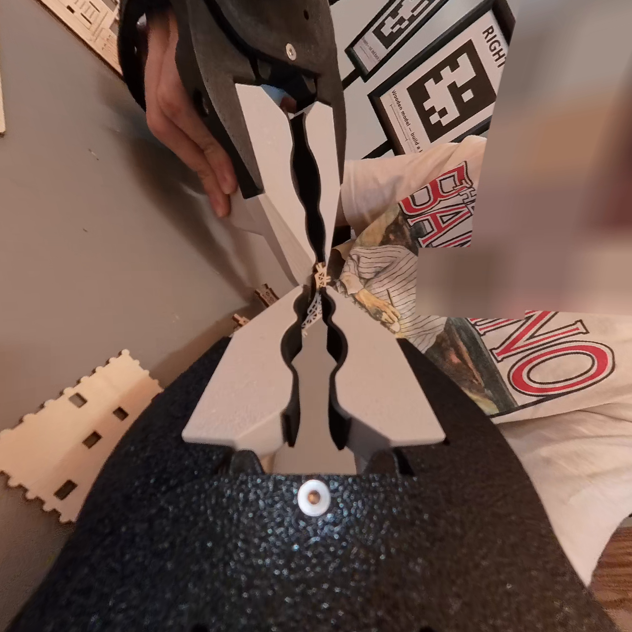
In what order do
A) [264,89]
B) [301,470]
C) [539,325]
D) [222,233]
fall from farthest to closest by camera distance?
[539,325], [222,233], [301,470], [264,89]

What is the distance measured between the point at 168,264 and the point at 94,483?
0.114 metres

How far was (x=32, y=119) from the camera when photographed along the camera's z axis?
11.4 cm

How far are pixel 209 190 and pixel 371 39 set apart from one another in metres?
1.053

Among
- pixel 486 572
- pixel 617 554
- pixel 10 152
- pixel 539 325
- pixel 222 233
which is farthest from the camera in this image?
pixel 617 554

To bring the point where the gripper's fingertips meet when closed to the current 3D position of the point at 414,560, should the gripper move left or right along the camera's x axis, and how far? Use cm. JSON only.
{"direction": "right", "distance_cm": 1.6}

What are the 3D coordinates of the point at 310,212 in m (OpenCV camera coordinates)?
(-0.003, -0.058, 0.148)

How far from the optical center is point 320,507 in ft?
0.172

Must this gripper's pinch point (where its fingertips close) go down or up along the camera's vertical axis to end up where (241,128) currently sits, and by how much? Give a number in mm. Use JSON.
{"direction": "up", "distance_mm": 62}

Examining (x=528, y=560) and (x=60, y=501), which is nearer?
(x=528, y=560)

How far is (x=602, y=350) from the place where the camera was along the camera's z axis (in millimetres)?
279

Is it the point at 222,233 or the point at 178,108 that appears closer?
the point at 178,108

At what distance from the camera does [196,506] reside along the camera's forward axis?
0.049 metres

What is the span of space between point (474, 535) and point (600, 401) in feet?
1.139

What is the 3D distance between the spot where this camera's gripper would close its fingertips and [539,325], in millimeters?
294

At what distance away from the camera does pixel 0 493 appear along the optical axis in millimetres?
69

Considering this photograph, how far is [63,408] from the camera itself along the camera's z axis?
8.4 centimetres

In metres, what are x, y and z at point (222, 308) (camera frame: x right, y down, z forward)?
(-0.059, -0.005, 0.166)

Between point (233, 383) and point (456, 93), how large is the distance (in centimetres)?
84.7

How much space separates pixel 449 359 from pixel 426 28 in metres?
0.874

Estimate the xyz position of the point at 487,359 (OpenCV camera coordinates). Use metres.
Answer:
(0.205, 0.053, 0.318)

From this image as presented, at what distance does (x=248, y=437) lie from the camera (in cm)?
6.4

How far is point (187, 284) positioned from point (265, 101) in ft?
0.320

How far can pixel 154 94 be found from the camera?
12.8 cm

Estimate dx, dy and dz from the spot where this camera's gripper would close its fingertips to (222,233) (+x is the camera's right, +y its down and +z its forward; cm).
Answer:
(-7.0, -4.8, 4.6)

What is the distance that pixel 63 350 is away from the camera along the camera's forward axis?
0.301 ft
